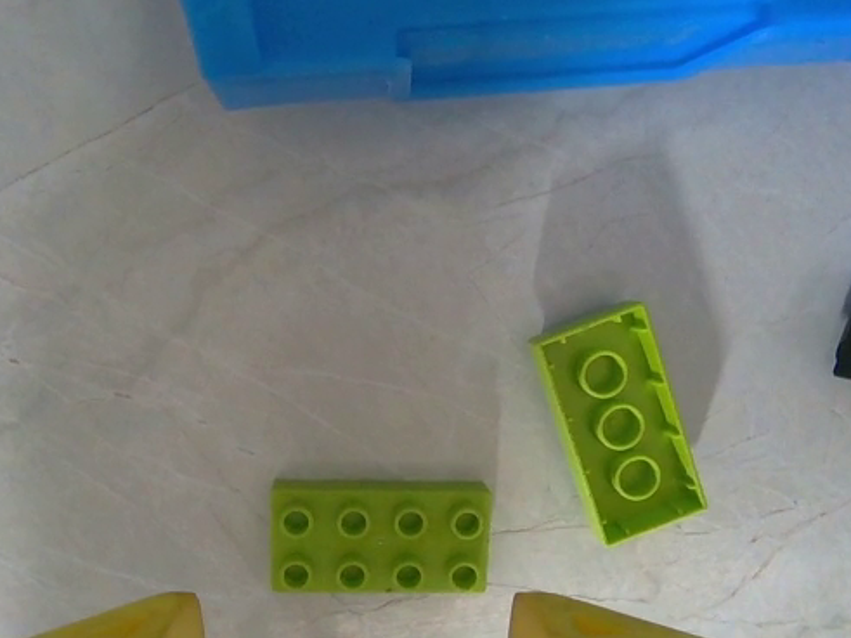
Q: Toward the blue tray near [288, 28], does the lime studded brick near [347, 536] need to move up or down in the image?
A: Up.
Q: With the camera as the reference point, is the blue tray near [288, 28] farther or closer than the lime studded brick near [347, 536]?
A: Closer.
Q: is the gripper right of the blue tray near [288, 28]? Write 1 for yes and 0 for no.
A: 1
